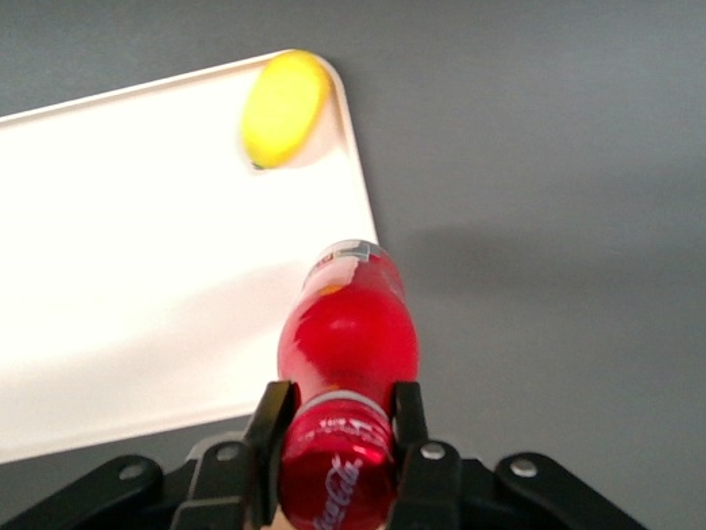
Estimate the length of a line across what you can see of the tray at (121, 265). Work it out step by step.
True size ≈ 26.4 cm
Edge pixels: (104, 94), (178, 427)
Size in pixels = √((178 − 104)² + (427 − 94)²) = 341 px
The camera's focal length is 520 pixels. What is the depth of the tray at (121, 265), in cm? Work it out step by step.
Depth = focal length × true size / size in pixels = 520 × 26.4 / 341 = 40.3 cm
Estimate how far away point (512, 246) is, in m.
0.398
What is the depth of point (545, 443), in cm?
42.8
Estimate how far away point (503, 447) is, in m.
0.428
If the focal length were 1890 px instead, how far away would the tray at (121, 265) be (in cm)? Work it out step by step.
Depth = focal length × true size / size in pixels = 1890 × 26.4 / 341 = 146.3 cm
